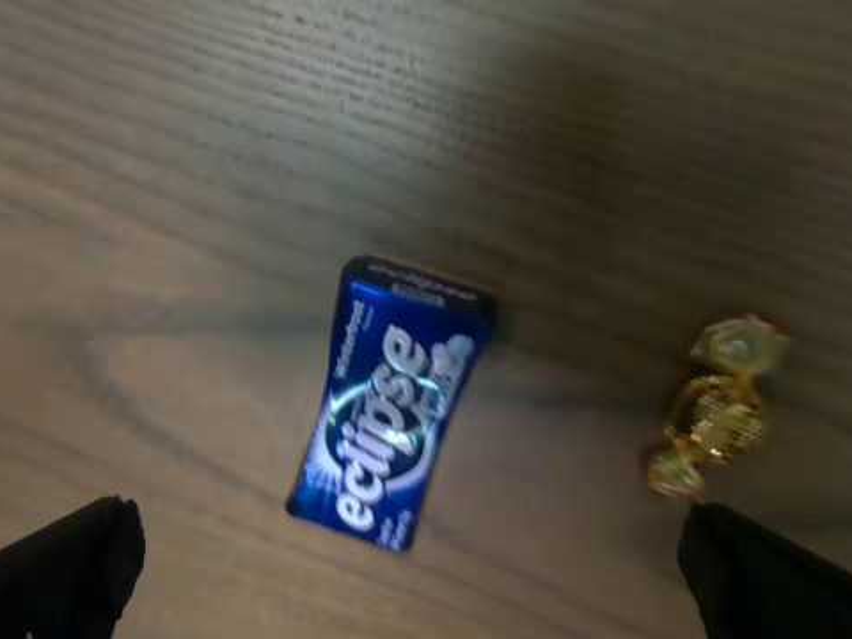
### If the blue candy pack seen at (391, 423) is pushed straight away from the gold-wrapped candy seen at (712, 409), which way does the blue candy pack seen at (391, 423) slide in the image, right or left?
left

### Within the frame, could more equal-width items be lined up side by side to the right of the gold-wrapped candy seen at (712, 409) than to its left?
no

